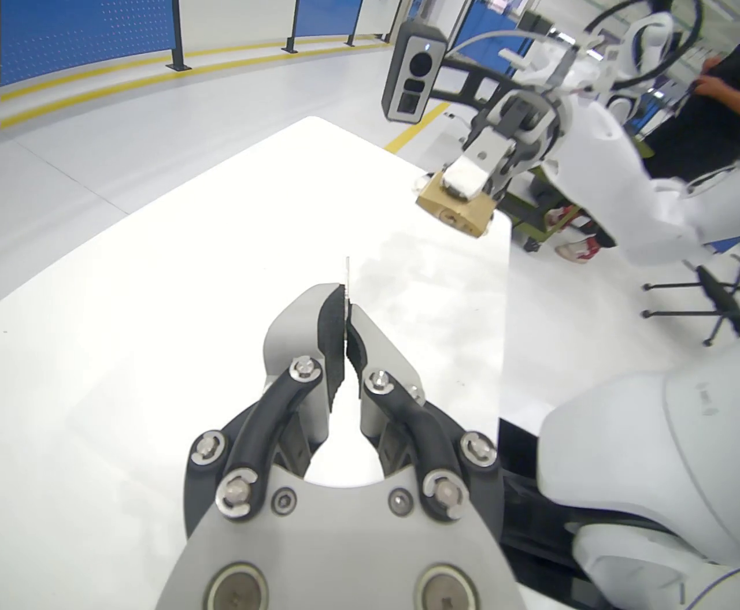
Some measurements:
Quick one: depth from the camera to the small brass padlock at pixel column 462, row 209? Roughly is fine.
0.16 m

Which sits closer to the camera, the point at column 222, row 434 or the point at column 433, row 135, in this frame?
The point at column 222, row 434

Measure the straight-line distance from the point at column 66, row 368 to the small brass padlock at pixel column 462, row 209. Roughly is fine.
0.38 m

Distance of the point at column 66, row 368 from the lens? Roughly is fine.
0.26 m

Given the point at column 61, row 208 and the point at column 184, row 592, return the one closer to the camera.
The point at column 184, row 592

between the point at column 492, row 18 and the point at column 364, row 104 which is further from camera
The point at column 492, row 18

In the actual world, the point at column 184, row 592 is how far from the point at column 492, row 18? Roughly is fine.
6.69 m

